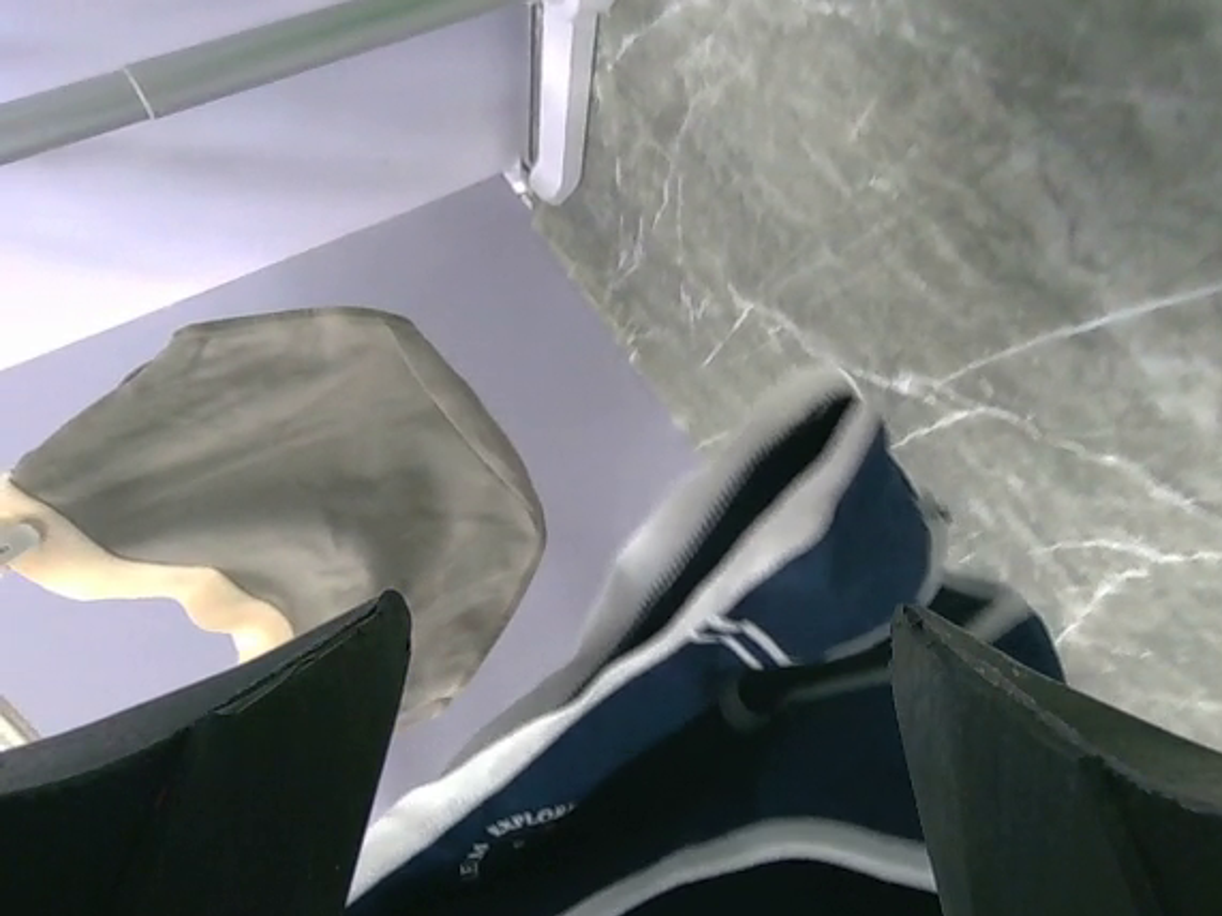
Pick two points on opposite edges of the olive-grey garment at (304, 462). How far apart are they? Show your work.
True size: about 23.7 cm
Endpoints: (142, 368), (523, 589)
Size in pixels = sqrt((523 - 142)^2 + (589 - 368)^2) = 440 px
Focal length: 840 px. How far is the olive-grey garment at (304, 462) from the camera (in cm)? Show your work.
Distance from the camera = focal length * true size / size in pixels = 840 * 23.7 / 440 = 45.2 cm
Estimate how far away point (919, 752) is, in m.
0.13
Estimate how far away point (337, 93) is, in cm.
60.4
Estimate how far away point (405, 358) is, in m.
0.48
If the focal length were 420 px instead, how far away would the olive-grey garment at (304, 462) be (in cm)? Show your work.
Distance from the camera = focal length * true size / size in pixels = 420 * 23.7 / 440 = 22.6 cm
